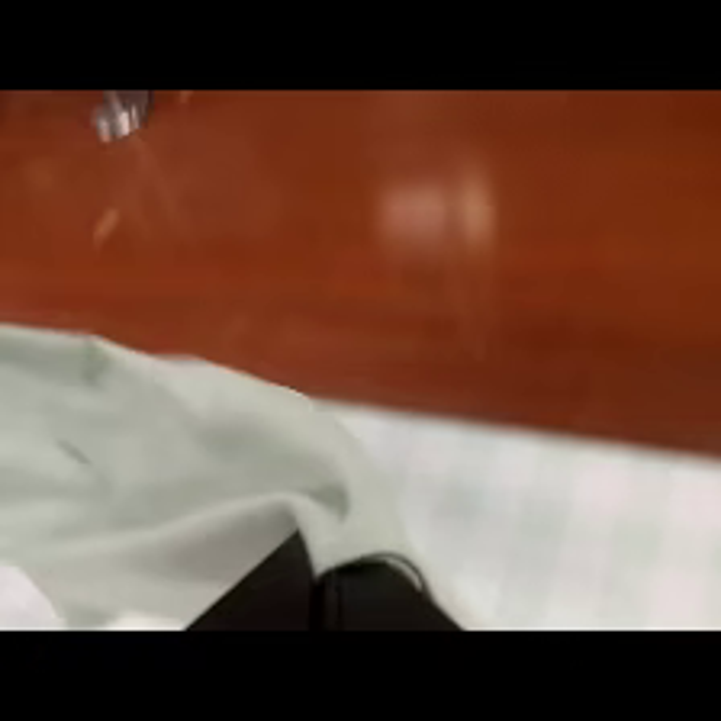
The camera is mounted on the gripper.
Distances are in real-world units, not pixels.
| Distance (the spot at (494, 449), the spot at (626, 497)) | 11.9 centimetres. |
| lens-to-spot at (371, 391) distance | 72.5 centimetres. |
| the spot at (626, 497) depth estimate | 62.5 centimetres. |
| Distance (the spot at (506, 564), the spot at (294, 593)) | 52.2 centimetres. |
